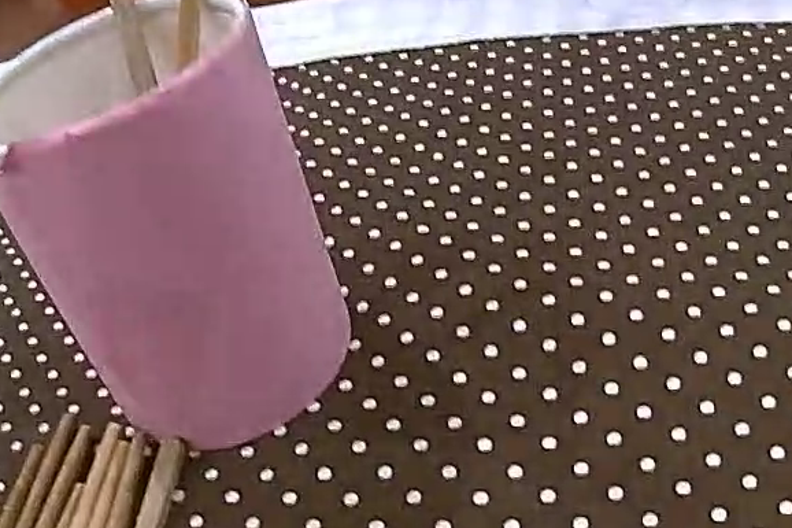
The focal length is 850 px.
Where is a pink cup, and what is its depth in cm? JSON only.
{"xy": [163, 253], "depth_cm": 19.3}
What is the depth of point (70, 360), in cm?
28.6
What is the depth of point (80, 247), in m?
0.19
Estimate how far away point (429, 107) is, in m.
0.35
